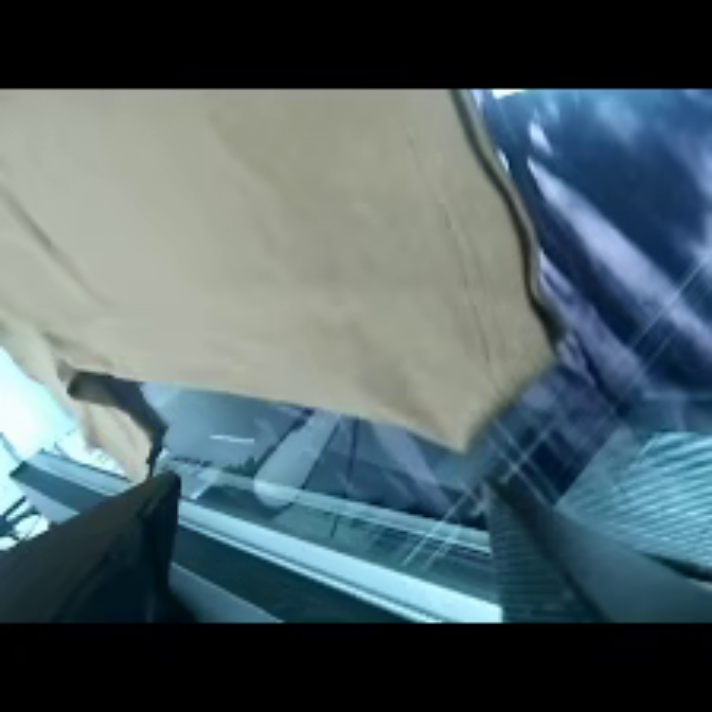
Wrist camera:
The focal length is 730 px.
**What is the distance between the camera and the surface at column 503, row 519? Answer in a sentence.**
From the lens, the surface at column 503, row 519 is about 6.0 inches away.

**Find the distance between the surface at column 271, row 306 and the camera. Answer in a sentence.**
By my estimate, the surface at column 271, row 306 is 12.1 inches from the camera.

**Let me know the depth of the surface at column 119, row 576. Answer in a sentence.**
From the viewpoint of this photo, the surface at column 119, row 576 is 4.8 inches away.

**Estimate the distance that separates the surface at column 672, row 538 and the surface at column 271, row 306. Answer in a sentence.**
Measured in 3D, the distance from the surface at column 672, row 538 to the surface at column 271, row 306 is 6.8 inches.

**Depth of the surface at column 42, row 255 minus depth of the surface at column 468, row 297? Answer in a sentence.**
Along the optical axis, the surface at column 42, row 255 lies beyond the surface at column 468, row 297 by 8.6 inches.

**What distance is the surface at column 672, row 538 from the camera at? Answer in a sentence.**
The surface at column 672, row 538 appears at a camera distance of 9.2 inches.

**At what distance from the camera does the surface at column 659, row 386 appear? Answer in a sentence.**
The camera sees the surface at column 659, row 386 at a depth of 7.8 inches.

